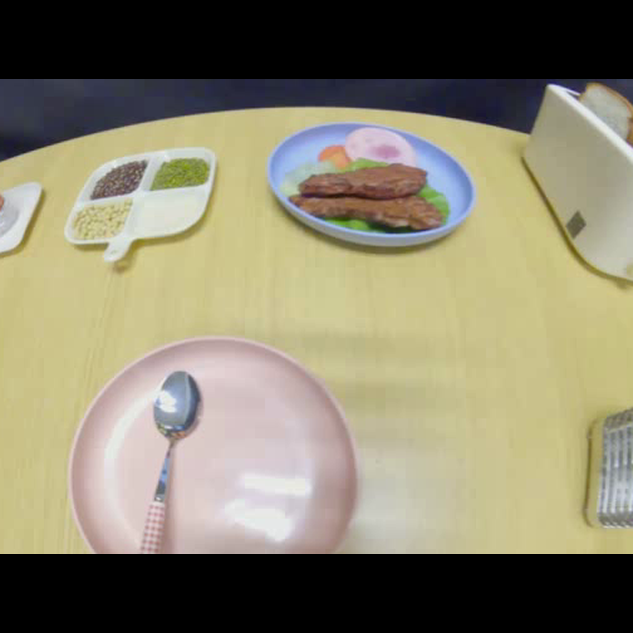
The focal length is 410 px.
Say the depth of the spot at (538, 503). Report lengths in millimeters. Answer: 246 mm
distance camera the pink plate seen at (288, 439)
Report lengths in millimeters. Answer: 265 mm
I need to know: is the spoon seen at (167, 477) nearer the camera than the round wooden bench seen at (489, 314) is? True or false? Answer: True
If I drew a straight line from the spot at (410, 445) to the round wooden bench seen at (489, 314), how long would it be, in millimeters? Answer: 149 mm
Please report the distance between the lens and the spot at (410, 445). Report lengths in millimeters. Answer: 273 mm
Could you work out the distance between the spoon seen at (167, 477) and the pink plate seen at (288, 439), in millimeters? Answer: 92 mm
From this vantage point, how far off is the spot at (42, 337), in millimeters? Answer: 309 mm
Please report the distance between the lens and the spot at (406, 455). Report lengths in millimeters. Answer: 269 mm
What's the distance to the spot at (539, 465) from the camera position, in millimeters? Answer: 262 mm
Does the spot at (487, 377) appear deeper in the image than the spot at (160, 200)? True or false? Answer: False
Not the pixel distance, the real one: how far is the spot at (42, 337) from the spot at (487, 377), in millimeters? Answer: 388 mm
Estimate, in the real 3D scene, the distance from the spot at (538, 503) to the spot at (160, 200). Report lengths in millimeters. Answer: 458 mm
